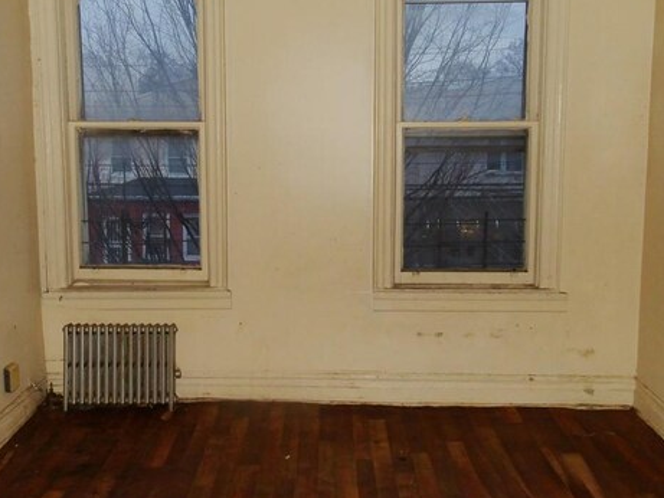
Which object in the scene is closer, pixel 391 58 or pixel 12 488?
pixel 12 488

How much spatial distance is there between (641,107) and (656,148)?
0.74 feet

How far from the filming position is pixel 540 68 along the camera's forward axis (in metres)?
3.17

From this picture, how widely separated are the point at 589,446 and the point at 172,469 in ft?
6.03

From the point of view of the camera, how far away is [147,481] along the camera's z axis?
2.60m

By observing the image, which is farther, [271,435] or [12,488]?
[271,435]

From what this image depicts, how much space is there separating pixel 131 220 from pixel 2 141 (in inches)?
30.3

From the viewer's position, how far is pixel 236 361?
10.9ft

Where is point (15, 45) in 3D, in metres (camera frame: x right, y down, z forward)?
(-1.51, -0.97, 2.93)

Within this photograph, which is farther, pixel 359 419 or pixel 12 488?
pixel 359 419

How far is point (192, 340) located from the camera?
131 inches

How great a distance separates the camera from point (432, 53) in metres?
3.22

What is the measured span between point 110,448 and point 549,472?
190 centimetres

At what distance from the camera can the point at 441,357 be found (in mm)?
3330

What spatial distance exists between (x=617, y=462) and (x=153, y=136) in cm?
266

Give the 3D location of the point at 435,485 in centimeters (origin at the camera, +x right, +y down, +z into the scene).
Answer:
(41, 94, 261)

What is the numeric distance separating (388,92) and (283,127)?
55 centimetres

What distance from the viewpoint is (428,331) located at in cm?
331

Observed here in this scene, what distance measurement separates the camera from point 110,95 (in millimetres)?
3256

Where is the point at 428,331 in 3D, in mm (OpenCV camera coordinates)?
(491, 421, 3309)

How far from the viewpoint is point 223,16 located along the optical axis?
308 centimetres
